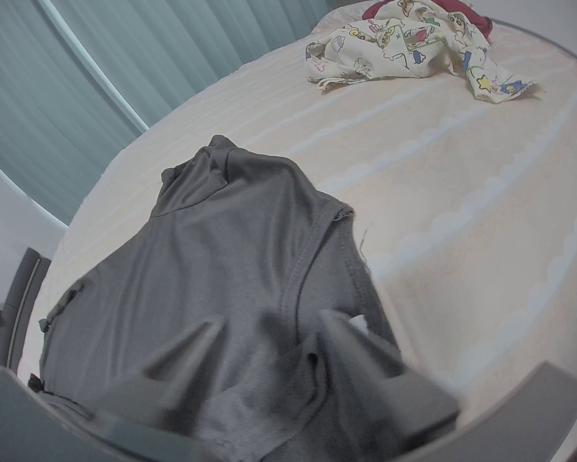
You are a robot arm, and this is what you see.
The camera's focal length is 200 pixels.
How far back from the lens is the spot at pixel (233, 199)? 188 millimeters
i need the depth for the spot at pixel (168, 218) 218 millimeters
distance from the spot at pixel (258, 344) to the spot at pixel (233, 199)? 132 millimeters
Is the spot at pixel (339, 136) set back farther from the camera than the spot at pixel (369, 151)? True or false? True
Compute the depth of the spot at pixel (169, 332) in camera coordinates. 135 millimeters
Tell me the distance between the camera and the spot at pixel (258, 344). 112 millimeters
